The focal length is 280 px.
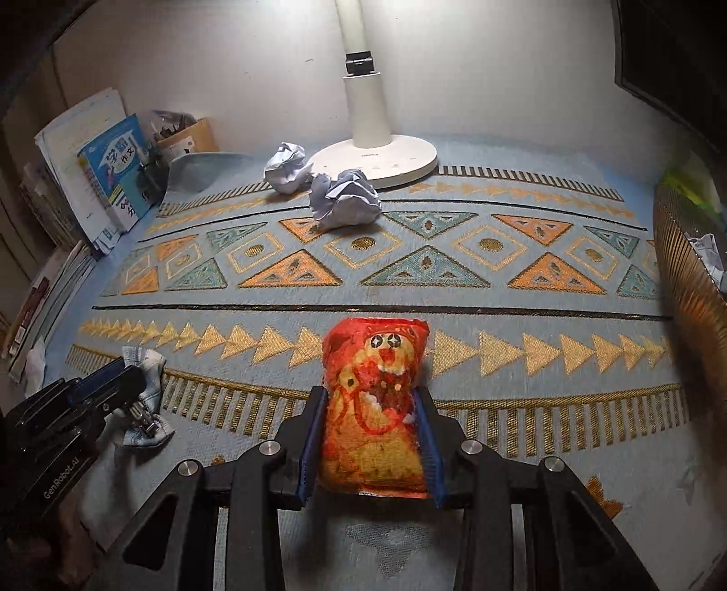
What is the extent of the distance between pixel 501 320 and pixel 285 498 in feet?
0.480

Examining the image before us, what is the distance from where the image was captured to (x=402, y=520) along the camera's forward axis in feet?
0.331

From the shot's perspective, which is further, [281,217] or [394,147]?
[394,147]

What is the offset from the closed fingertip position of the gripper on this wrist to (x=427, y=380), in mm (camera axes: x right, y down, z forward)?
(30, -7, 11)

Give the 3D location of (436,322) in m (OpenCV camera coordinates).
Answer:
(0.041, 0.000, 0.160)

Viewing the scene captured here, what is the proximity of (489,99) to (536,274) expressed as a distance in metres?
0.293

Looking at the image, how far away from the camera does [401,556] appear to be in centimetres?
9.0

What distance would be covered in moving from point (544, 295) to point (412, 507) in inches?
5.93

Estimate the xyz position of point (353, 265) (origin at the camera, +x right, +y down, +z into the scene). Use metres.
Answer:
(-0.009, -0.041, 0.198)

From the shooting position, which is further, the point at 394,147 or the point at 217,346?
the point at 394,147

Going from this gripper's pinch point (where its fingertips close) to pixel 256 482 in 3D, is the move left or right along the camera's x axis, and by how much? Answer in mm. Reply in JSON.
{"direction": "left", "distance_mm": 29}

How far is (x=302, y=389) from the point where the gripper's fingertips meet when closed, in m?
0.040

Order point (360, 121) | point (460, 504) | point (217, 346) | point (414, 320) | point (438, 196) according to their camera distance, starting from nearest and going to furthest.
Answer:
1. point (460, 504)
2. point (414, 320)
3. point (217, 346)
4. point (438, 196)
5. point (360, 121)

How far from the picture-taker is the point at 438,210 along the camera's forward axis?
22.7 cm

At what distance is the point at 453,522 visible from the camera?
0.316 feet

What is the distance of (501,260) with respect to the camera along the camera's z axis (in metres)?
0.182

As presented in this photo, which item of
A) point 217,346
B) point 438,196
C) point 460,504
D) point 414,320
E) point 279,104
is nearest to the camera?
point 460,504

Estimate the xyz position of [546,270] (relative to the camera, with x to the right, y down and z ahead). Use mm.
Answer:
(131, -38, 171)

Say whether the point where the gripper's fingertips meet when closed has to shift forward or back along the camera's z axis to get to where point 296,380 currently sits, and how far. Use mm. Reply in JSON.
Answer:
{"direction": "forward", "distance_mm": 21}

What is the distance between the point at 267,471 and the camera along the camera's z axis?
0.065m

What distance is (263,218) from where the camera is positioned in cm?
26.3

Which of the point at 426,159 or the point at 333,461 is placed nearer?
the point at 333,461

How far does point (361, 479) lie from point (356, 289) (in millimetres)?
124

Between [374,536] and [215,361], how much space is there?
0.465 feet

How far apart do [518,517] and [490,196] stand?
261 mm

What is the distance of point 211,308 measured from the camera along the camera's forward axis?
196 millimetres

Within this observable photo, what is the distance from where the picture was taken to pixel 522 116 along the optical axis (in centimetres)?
27.1
